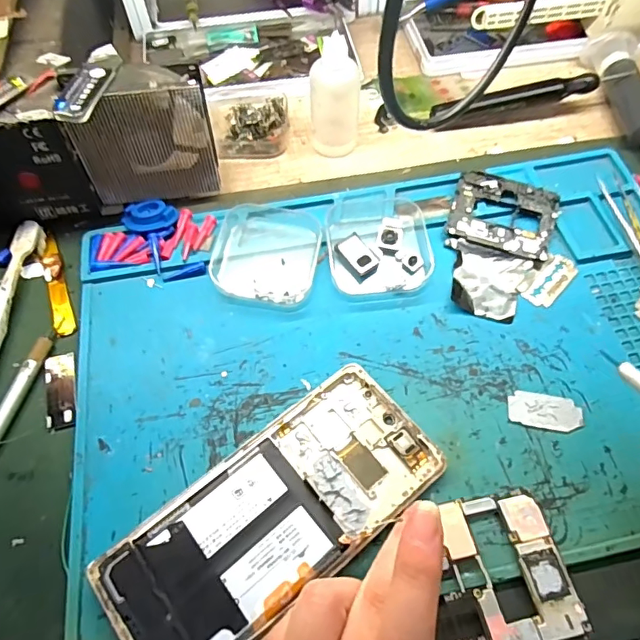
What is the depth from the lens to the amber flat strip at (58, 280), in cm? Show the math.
Opposite edges: (49, 235), (66, 337)
Physical size across the line of sight ≈ 6.5 cm
Size in the image = √((66 - 49)² + (337 - 235)²) = 103 px
Focal length ≈ 500 px
Distance from the camera = focal length × physical size / size in the image = 500 × 6.5 / 103 = 31.6 cm
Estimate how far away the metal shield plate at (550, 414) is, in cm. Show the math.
Opposite edges: (507, 407), (583, 418)
Physical size across the line of sight ≈ 4.1 cm
Size in the image = √((583 - 507)² + (418 - 407)²) = 77 px
Distance from the camera = focal length × physical size / size in the image = 500 × 4.1 / 77 = 26.6 cm
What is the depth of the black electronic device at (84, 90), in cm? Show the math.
Opposite edges: (99, 65), (64, 121)
Physical size across the line of sight ≈ 3.5 cm
Size in the image = √((99 - 64)² + (121 - 65)²) = 66 px
Distance from the camera = focal length × physical size / size in the image = 500 × 3.5 / 66 = 26.5 cm
